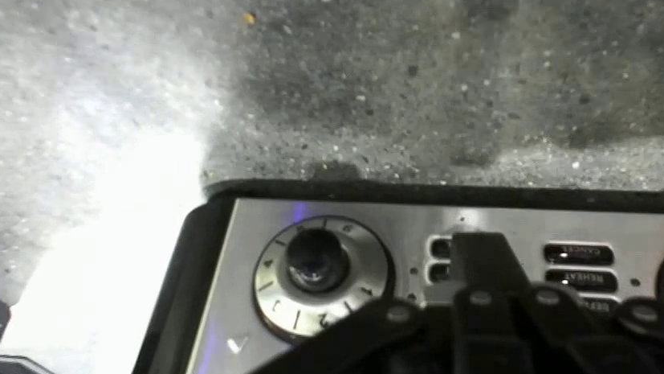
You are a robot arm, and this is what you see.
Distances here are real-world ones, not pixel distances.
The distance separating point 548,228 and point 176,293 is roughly 14.1 centimeters.
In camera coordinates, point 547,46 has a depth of 17.2 centimeters.
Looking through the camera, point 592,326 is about 11.3 centimeters away.
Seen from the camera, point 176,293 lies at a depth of 22.5 centimeters.
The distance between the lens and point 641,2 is 15.7 centimeters.
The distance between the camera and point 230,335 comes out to 20.3 centimeters.
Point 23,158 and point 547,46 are 21.5 centimeters apart.
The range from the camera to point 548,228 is 21.3 centimeters.
